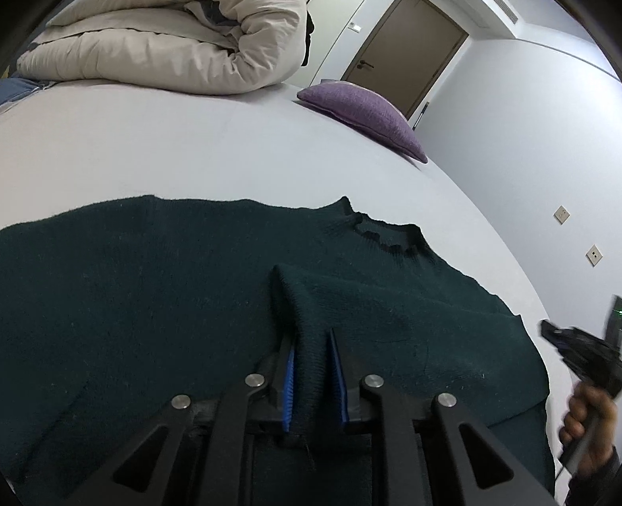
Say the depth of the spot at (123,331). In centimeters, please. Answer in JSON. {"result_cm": 7.3}
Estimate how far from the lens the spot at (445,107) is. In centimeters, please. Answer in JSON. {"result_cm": 187.5}
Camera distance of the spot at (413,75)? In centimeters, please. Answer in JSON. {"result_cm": 192.2}
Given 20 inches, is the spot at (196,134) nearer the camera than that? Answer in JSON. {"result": true}
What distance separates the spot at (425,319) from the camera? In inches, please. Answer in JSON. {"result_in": 6.2}
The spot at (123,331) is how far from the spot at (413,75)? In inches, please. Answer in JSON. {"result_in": 115.4}
